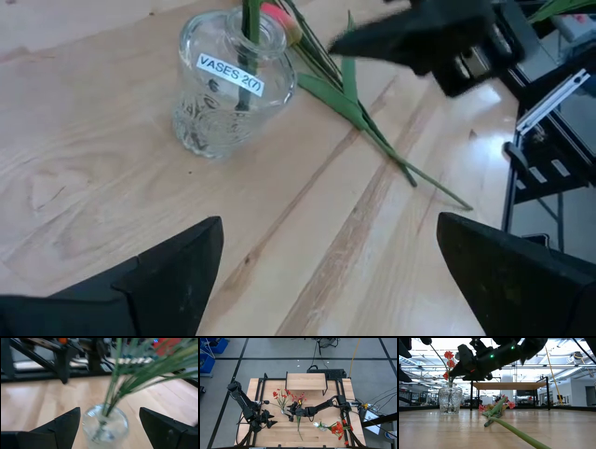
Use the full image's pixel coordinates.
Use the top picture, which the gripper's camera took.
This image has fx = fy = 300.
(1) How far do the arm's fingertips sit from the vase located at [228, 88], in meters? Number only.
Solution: 0.091
